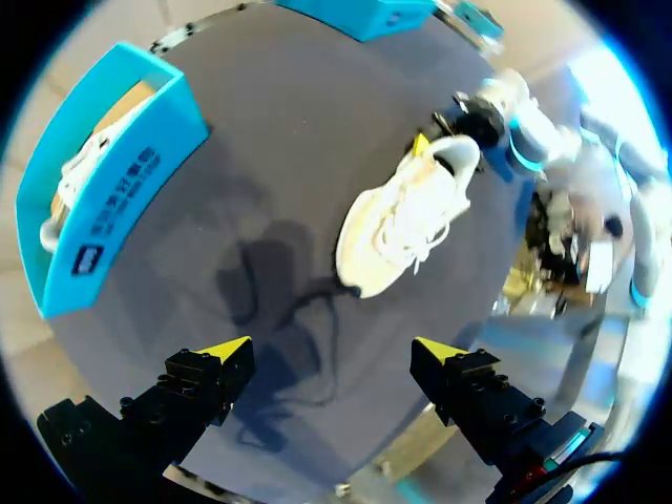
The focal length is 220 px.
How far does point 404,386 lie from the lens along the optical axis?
353mm

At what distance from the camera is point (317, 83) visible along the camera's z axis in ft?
1.014

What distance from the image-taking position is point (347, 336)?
0.323 m

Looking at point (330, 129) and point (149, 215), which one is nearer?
point (149, 215)

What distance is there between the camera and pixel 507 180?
1.441 ft

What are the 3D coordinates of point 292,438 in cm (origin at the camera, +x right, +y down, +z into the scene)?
(-7.6, 32.9, 29.8)

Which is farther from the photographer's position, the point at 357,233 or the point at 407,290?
the point at 407,290

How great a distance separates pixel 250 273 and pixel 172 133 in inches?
8.65

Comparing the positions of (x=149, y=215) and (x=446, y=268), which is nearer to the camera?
(x=149, y=215)

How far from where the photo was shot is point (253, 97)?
11.06 inches

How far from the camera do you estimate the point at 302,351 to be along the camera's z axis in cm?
30.6

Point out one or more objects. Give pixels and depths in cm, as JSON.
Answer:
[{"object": "shoe", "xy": [404, 215], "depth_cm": 24.7}]

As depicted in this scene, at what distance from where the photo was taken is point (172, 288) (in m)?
0.256

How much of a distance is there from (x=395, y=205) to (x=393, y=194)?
0.020 m

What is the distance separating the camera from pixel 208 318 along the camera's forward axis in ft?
0.886

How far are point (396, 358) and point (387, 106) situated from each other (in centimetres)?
46.3

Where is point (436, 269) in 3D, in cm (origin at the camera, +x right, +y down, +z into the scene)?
(18.1, 2.2, 36.6)
